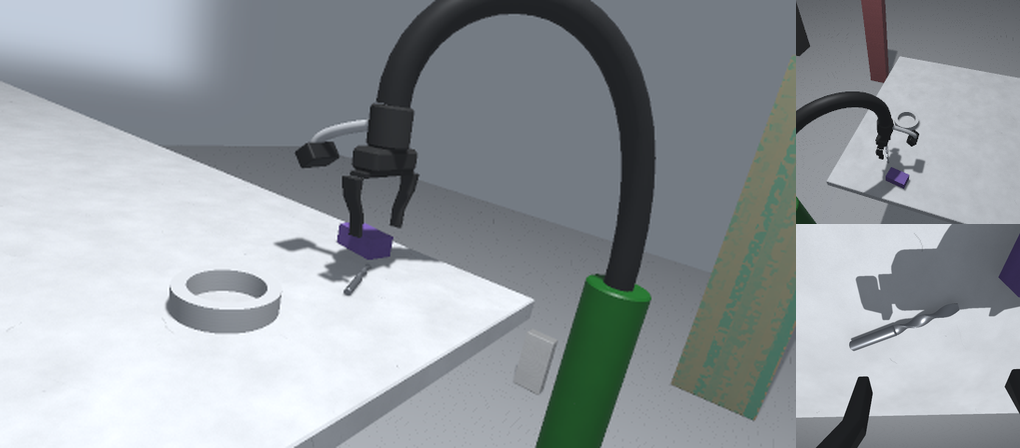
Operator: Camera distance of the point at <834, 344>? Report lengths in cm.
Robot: About 16.7 cm
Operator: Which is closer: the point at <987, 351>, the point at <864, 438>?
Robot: The point at <987, 351>
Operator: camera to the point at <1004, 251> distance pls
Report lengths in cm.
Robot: About 11.5 cm
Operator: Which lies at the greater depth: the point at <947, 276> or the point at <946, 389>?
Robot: The point at <946, 389>
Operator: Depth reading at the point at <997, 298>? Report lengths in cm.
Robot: About 13.7 cm
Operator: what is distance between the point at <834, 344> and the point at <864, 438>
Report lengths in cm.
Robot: About 262.8 cm
